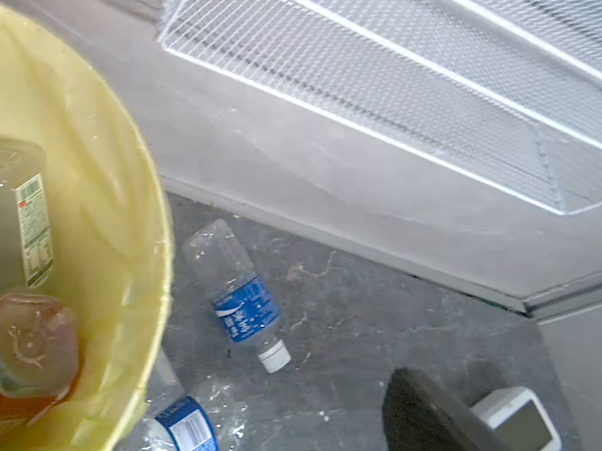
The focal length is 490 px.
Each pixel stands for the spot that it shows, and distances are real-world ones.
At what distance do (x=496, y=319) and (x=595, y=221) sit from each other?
0.206 meters

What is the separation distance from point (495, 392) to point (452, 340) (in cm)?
7.4

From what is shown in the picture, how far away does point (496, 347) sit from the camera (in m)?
0.908

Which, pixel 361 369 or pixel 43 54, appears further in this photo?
pixel 361 369

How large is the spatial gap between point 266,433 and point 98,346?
350mm

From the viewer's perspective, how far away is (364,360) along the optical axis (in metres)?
0.721

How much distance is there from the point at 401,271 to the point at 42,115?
0.675 m

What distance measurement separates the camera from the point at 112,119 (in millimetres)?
261

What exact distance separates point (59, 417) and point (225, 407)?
326 mm

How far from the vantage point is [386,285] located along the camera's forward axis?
81.2 centimetres

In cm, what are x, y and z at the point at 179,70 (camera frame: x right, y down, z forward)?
(-12.7, -15.4, 49.6)

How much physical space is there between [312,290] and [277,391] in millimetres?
144

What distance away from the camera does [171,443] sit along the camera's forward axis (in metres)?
0.456

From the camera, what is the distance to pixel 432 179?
711mm

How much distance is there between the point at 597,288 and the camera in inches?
38.50

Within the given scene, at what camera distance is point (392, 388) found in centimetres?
11.1

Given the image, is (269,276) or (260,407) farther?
(269,276)

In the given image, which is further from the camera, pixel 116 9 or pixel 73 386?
pixel 116 9

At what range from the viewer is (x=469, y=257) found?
904 millimetres

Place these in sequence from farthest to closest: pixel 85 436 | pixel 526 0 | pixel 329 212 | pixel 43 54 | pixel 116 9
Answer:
pixel 329 212, pixel 526 0, pixel 116 9, pixel 43 54, pixel 85 436

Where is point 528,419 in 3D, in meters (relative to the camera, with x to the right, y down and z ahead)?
(0.269, 0.220, 0.798)

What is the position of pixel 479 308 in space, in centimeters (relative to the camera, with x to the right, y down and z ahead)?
(26.2, 11.1, 92.9)

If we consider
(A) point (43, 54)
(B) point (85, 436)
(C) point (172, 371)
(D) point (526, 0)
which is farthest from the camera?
(C) point (172, 371)
